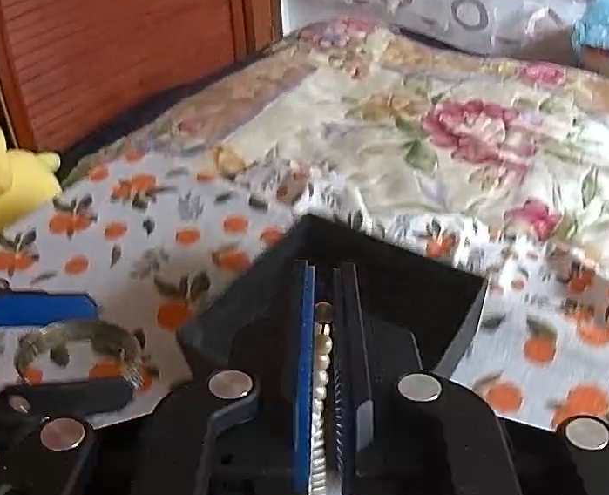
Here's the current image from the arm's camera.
<question>Point (583, 147) and point (108, 274): which is further from the camera?</question>
<answer>Point (583, 147) is more distant.</answer>
<question>Find the distance between point (272, 354) and point (199, 90). Give it in meters.</question>
<answer>Around 1.155 m, point to point.</answer>
<question>Does point (199, 90) lie beyond 2.3 m of the camera? Answer yes or no.</question>
<answer>No.</answer>
<question>Work out how far point (528, 299) is from point (584, 107). Give it in meters.</question>
<answer>approx 0.679 m</answer>
<question>How much deeper does point (584, 107) sit in the image than point (528, 299) (meters)?</question>
<answer>The gap is 0.422 m.</answer>
<question>how far is point (108, 274) from point (583, 147) in real life
Give it in meters.</question>
<answer>0.978 m or so.</answer>
